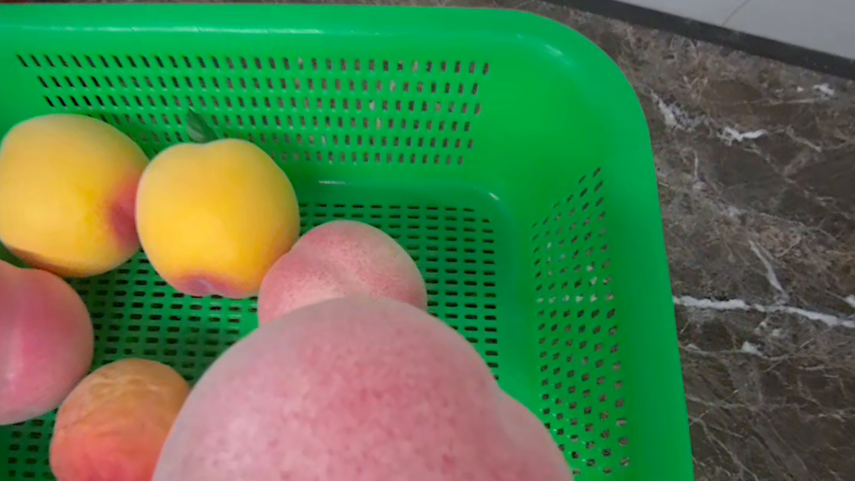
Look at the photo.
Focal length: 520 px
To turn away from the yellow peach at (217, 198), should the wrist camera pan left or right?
Right

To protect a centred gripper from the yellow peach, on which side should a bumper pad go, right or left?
Left

